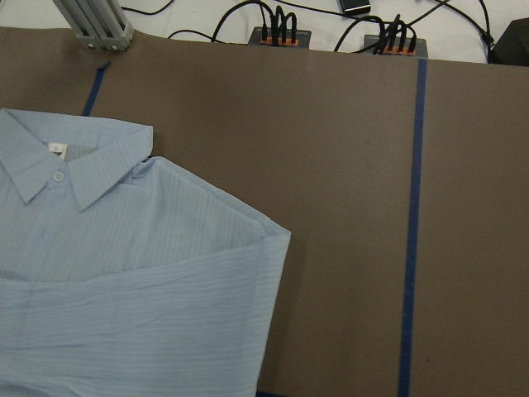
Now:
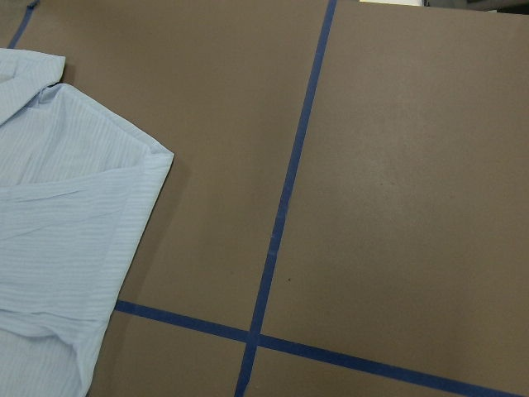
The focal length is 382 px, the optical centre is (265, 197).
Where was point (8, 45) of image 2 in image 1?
[82, 111]
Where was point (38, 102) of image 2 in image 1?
[131, 177]
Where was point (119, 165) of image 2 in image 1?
[231, 245]
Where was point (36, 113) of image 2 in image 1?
[131, 189]
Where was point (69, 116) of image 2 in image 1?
[168, 192]
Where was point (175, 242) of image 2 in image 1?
[305, 326]
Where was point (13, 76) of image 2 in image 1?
[96, 147]
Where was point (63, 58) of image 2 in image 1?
[151, 128]
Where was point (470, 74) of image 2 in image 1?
out of view
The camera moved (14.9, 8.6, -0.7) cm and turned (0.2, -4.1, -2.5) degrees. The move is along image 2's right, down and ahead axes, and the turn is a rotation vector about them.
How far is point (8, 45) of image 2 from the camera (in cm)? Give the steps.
Match in image 1: (82, 111)
Lens distortion: small
Without the rotation = (82, 111) rotated by (-0.2, 4.1, 2.5) degrees = (118, 108)
Disparity in x = 118 − 8 = 110 px
Pixels from centre = 118 − 265 = -147 px
Depth = (focal length × move right − pixels from centre × move ahead) ÷ disparity = (382 × 14.9 − (-147) × (-0.7)) ÷ 110 = (5691.8 − 102.9) ÷ 110 = 5588.9 ÷ 110 = 50.8 cm
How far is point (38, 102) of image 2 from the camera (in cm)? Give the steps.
Match in image 1: (131, 177)
Lens distortion: small
Without the rotation = (131, 177) rotated by (-0.2, 4.1, 2.5) degrees = (162, 174)
Disparity in x = 162 − 38 = 124 px
Pixels from centre = 162 − 265 = -103 px
Depth = (focal length × move right − pixels from centre × move ahead) ÷ disparity = (382 × 14.9 − (-103) × (-0.7)) ÷ 124 = (5691.8 − 72.1) ÷ 124 = 5619.7 ÷ 124 = 45.3 cm
